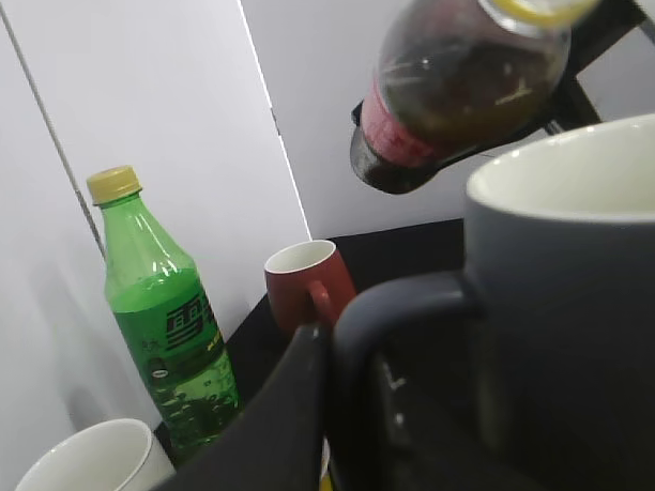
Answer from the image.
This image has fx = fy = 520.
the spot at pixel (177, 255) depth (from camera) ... 342 millimeters
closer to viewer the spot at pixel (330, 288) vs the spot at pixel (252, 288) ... the spot at pixel (330, 288)
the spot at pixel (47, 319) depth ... 388 millimeters
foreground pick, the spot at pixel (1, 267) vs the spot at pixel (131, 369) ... the spot at pixel (1, 267)
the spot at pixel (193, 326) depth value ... 342 millimeters
